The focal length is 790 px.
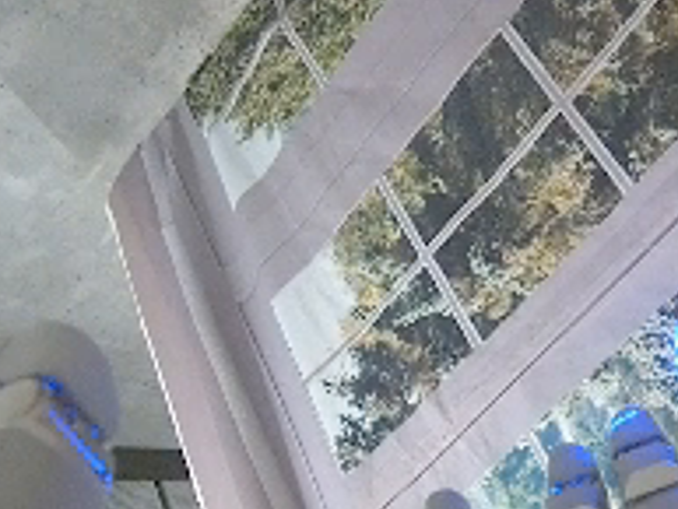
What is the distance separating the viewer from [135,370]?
1.637 meters

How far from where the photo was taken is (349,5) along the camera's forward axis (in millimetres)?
988

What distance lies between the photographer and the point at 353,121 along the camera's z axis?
3.091 ft

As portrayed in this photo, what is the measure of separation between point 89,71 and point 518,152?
644mm

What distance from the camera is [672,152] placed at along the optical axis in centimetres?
65.0

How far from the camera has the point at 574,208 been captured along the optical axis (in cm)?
70.8

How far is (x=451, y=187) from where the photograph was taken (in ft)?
2.678

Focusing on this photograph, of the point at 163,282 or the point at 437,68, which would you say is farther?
the point at 163,282

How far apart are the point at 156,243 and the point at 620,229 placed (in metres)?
0.644

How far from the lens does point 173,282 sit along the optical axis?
1065 mm

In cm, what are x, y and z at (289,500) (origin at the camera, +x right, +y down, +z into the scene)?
(-4.6, 24.4, 85.9)

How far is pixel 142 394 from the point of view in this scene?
1693 mm

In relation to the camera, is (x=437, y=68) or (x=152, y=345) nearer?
(x=437, y=68)

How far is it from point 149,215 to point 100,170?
0.183 m

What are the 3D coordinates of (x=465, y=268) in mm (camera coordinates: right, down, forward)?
(130, 13, 779)

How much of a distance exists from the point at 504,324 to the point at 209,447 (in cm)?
38.5

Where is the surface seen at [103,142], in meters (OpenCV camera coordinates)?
(-0.306, -0.134, 1.262)

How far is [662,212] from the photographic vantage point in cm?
64.3

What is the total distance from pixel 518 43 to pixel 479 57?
0.047 m

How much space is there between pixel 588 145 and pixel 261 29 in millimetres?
517
